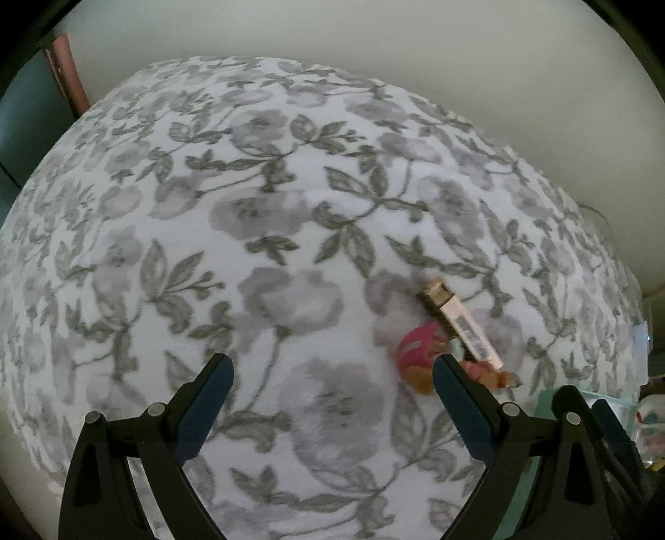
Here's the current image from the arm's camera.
Question: what's the gap in depth from pixel (226, 450) to pixel (147, 294)
I need it in cm.
Answer: Close to 2.7 cm.

Question: what's the gap in depth from pixel (264, 430) to pixel (244, 326)
I need it in cm.
Answer: Close to 2.1 cm.

Question: what's the gap in depth from the flowery cloth located at (249, 229) to pixel (405, 119)
I need it in cm.
Answer: Close to 6.6 cm.

Question: Checking: how far is pixel (432, 465) from my camera right now, in cm?
Answer: It's 13.4 cm away.

Question: How far does pixel (371, 318) lie from the point of view of this shot, in cm?
Answer: It's 16.5 cm away.

Question: Determine the distance from pixel (432, 465) to the flowery cloth located at (249, 229). I need it in cm.
Answer: Best guess: 21.5 cm.

